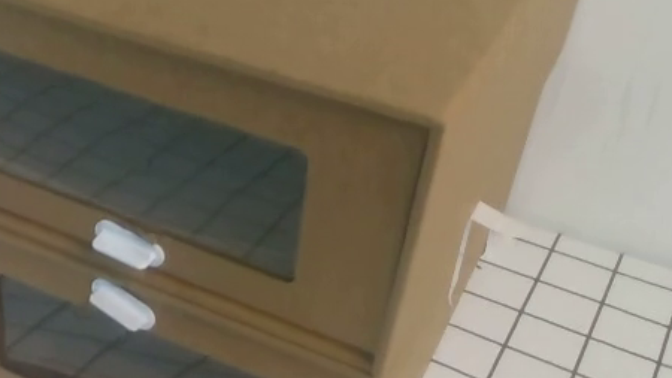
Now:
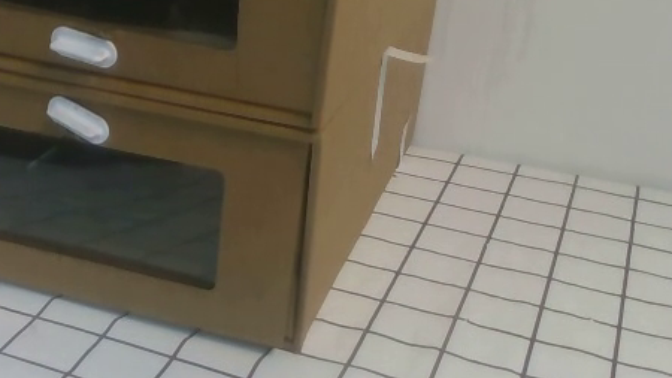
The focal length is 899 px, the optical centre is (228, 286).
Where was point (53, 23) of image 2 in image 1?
[96, 214]
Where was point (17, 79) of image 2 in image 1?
[60, 256]
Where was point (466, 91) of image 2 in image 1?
[569, 175]
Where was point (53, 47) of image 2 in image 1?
[95, 243]
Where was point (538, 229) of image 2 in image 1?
[631, 361]
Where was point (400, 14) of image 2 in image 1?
[494, 163]
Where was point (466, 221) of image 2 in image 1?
[551, 345]
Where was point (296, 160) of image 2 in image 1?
out of view
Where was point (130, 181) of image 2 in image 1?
[177, 364]
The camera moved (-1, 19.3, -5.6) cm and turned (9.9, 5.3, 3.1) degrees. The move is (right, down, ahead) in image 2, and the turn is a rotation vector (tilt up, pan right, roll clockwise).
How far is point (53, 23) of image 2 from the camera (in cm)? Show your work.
In image 1: (96, 214)
Lens distortion: small
Without the rotation = (96, 214) rotated by (-9.9, -5.3, -3.1) degrees = (10, 380)
Shift in y = 380 - 23 = 357 px
Pixels from centre = 380 - 286 = 94 px
Depth = (focal length * move down - pixels from centre * move ahead) / shift = (899 * 19.3 - 94 * (-5.6)) / 357 = (17350.7 - (-526.4)) / 357 = 17877.1 / 357 = 50.1 cm
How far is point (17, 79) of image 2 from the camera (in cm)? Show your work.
In image 1: (60, 256)
Lens distortion: small
Without the rotation = (60, 256) rotated by (-9.9, -5.3, -3.1) degrees = (-27, 425)
Shift in y = 425 - 79 = 346 px
Pixels from centre = 425 - 286 = 139 px
Depth = (focal length * move down - pixels from centre * move ahead) / shift = (899 * 19.3 - 139 * (-5.6)) / 346 = (17350.7 - (-778.4)) / 346 = 18129.1 / 346 = 52.4 cm
